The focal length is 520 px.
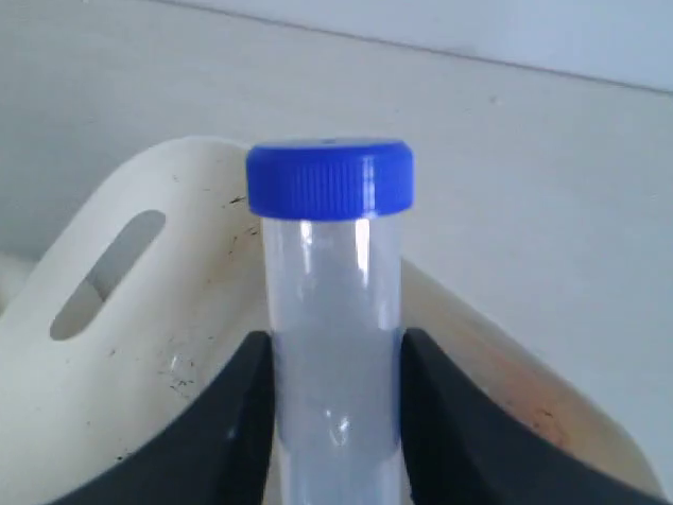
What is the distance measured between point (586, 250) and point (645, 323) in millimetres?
49

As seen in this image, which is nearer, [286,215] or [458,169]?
[286,215]

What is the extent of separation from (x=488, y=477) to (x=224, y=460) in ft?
0.110

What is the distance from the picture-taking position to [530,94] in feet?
1.056

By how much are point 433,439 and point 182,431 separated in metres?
0.036

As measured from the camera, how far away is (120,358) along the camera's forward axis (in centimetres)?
34.5

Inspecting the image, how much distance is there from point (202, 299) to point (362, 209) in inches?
10.54

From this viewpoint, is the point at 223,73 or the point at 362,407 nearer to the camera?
the point at 362,407

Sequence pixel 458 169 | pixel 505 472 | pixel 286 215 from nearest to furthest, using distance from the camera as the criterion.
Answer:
pixel 505 472 < pixel 286 215 < pixel 458 169

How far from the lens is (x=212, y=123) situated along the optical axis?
0.365 m

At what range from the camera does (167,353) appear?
34.0cm

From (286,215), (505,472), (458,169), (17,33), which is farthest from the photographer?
(17,33)

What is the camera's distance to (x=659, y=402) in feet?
0.939

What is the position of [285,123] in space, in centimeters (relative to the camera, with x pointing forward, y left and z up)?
(35.4, 3.5, 8.8)

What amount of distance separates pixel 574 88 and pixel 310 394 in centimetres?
29.8

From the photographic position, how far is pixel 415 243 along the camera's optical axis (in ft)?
1.056

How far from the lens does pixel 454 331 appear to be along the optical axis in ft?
0.992

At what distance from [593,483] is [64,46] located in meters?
0.456

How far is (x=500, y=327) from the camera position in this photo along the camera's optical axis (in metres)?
0.297

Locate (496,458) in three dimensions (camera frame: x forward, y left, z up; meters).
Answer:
(0.070, -0.021, -0.027)

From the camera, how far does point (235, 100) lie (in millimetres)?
364

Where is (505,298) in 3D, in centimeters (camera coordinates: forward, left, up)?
(30.7, -9.8, -2.7)

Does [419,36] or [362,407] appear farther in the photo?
[419,36]
